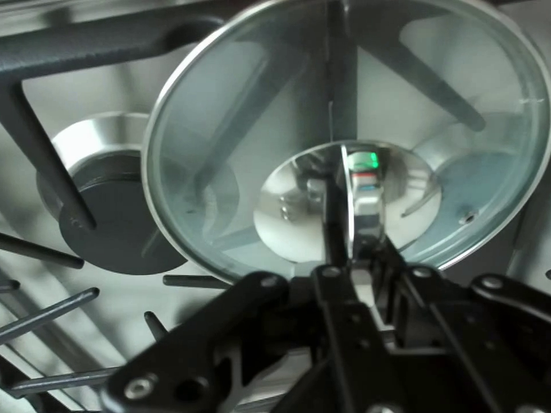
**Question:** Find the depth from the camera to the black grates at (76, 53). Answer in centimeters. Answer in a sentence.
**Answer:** The estimated depth of the black grates at (76, 53) from the camera is 15.3 centimeters.

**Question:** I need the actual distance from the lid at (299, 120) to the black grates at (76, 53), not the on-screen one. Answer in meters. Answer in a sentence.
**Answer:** The vector from the lid at (299, 120) to the black grates at (76, 53) has a length of 0.088 meters.

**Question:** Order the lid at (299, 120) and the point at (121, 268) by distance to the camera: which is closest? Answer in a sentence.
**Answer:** Between the lid at (299, 120) and the point at (121, 268), the lens is nearest to the lid at (299, 120).

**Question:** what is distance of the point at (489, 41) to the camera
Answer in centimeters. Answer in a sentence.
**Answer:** Seen from the camera, the point at (489, 41) lies at a depth of 15.3 centimeters.

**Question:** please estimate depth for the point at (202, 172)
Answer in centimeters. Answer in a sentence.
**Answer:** The estimated depth of the point at (202, 172) from the camera is 18.6 centimeters.

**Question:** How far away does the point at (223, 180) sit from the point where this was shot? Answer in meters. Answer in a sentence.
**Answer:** Looking through the camera, the point at (223, 180) is about 0.192 meters away.

